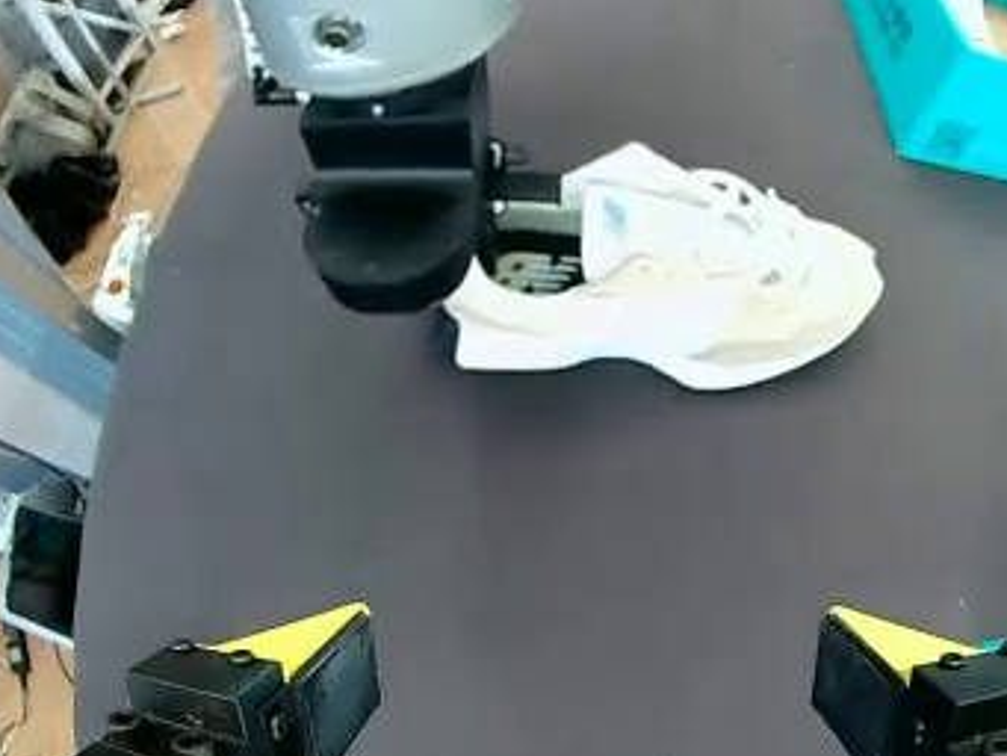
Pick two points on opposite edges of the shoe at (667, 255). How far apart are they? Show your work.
Real size ≈ 12.3 cm
Edges: (658, 369), (676, 163)
Size in the image = √((676 - 658)² + (369 - 163)²) = 207 px
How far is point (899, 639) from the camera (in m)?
0.091
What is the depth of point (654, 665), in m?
0.342
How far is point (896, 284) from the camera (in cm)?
43.6
